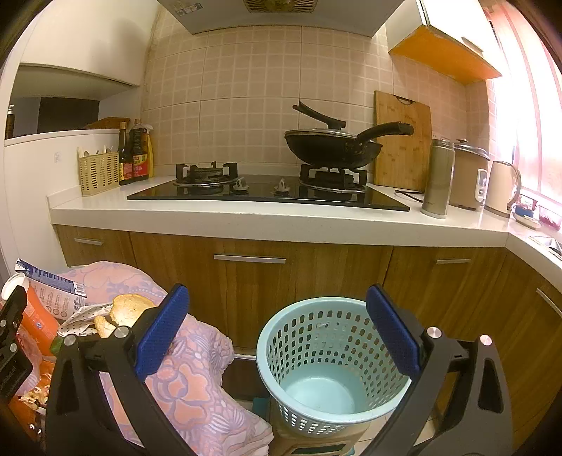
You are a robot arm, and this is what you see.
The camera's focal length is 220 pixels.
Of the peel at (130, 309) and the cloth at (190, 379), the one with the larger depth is the peel.
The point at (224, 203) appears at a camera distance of 0.44 metres.
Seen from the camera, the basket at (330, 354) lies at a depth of 0.45 metres.
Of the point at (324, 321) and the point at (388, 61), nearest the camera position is the point at (324, 321).
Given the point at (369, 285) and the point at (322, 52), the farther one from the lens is the point at (322, 52).
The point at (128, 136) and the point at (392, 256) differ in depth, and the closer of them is the point at (392, 256).
